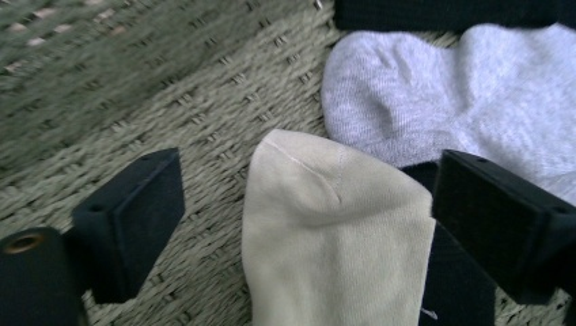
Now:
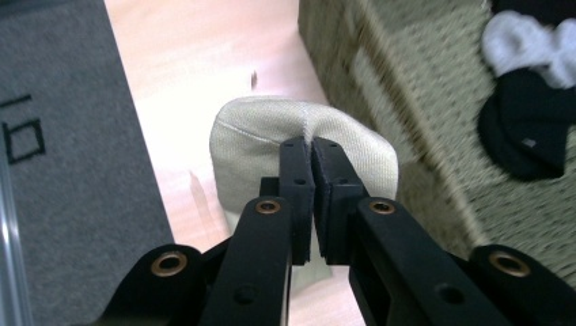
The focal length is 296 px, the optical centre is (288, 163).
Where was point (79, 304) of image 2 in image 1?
out of view
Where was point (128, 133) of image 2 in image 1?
out of view
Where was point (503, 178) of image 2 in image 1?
out of view
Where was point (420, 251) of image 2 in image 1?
on the gripper
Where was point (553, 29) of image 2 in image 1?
[455, 41]
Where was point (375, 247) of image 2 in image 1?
on the gripper
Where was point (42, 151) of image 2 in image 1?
out of view
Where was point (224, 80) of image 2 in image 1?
out of view
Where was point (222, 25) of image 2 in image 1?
out of view
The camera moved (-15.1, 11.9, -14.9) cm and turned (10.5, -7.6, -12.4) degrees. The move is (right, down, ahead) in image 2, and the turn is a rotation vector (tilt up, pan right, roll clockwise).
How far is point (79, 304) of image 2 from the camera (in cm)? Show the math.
In image 1: out of view, so can't triangulate
Estimated depth: about 80.9 cm
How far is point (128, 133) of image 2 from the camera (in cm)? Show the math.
In image 1: out of view, so can't triangulate
Estimated depth: about 91.3 cm
